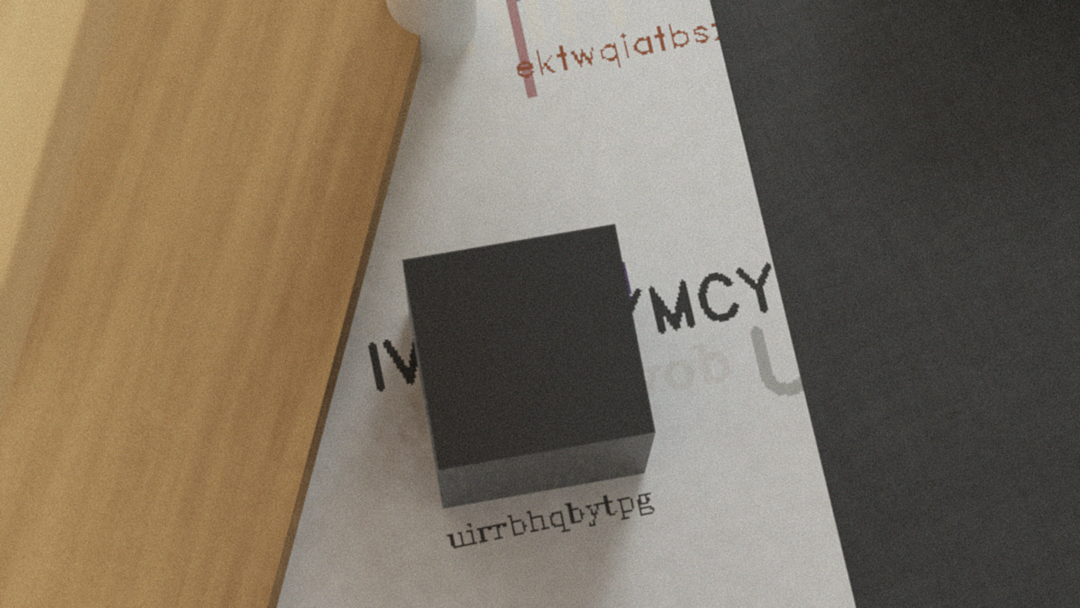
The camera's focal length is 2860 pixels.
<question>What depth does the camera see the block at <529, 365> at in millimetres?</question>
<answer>475 mm</answer>
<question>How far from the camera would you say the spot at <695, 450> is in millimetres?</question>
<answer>509 mm</answer>
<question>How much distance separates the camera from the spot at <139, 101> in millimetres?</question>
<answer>509 mm</answer>
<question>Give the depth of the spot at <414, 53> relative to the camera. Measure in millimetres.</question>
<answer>512 mm</answer>
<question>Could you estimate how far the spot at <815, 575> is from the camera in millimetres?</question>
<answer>504 mm</answer>
